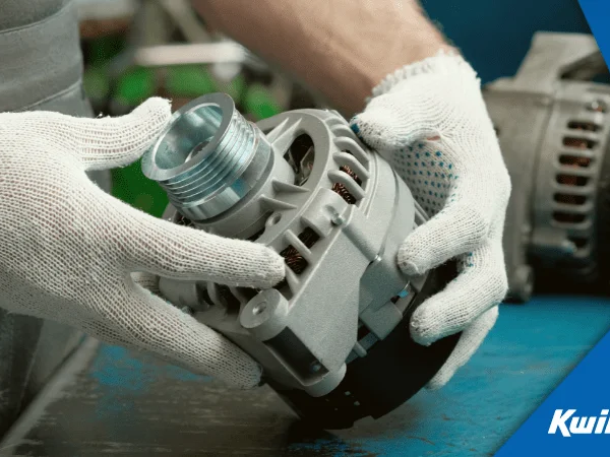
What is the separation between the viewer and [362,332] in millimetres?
831

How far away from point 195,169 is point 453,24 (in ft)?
3.81

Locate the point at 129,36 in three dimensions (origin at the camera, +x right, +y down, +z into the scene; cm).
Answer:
(-59, -65, 275)

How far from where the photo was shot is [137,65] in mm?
2622

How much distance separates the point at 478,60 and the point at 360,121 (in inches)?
40.9

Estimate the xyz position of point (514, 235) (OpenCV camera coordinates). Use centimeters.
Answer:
(39, 1, 151)

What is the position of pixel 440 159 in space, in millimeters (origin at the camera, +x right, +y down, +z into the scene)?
(162, -82, 973)

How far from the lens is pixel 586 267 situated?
4.90 feet

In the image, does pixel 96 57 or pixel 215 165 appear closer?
pixel 215 165

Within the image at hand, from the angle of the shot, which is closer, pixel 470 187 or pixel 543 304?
pixel 470 187

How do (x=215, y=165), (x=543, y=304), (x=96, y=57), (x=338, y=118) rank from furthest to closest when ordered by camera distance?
(x=96, y=57), (x=543, y=304), (x=338, y=118), (x=215, y=165)

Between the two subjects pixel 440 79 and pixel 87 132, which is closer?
pixel 87 132

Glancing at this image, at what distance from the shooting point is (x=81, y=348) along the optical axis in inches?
48.3

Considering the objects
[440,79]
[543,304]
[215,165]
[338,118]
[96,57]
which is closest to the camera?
[215,165]

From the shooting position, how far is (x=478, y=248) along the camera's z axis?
934 millimetres

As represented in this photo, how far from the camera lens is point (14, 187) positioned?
0.70 meters

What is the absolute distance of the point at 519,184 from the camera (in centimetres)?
149

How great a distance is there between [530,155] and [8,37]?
0.92 meters

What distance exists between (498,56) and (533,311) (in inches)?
26.7

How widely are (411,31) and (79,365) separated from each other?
2.19ft

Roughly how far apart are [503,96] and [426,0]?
9.5 inches

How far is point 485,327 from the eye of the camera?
99 cm

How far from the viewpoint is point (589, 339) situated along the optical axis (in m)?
1.18
